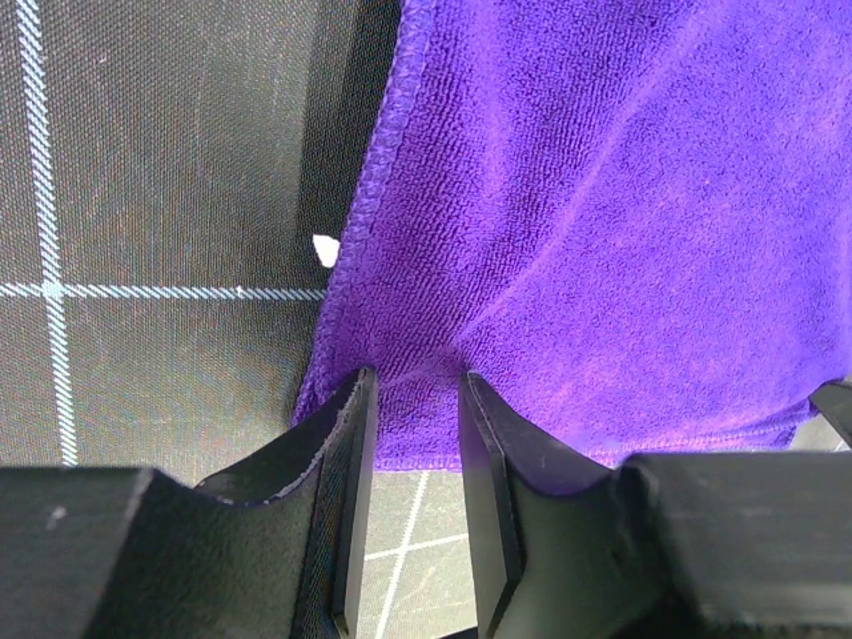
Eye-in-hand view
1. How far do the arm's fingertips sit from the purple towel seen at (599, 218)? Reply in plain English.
The distance separating the purple towel seen at (599, 218) from the fingertips is 7.2 centimeters.
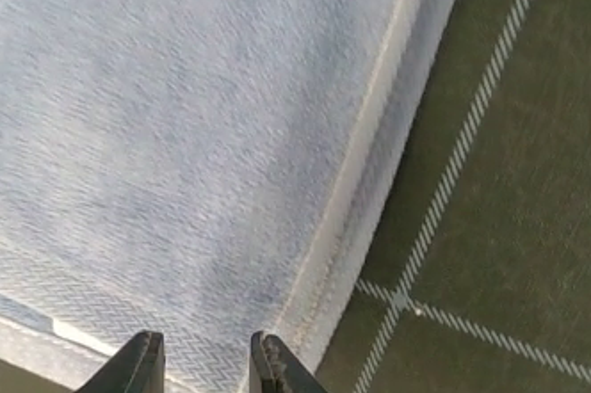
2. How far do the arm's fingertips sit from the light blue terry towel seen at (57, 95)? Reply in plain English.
The distance separating the light blue terry towel seen at (57, 95) from the fingertips is 8.4 centimeters.
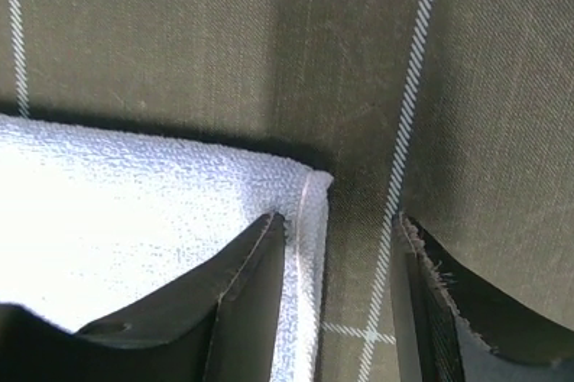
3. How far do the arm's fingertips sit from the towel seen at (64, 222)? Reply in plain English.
The distance separating the towel seen at (64, 222) from the fingertips is 8.1 centimeters.
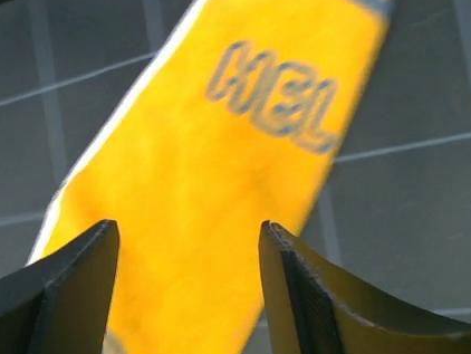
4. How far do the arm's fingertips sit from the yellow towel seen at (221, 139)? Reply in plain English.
The distance separating the yellow towel seen at (221, 139) from the fingertips is 17.9 centimeters.
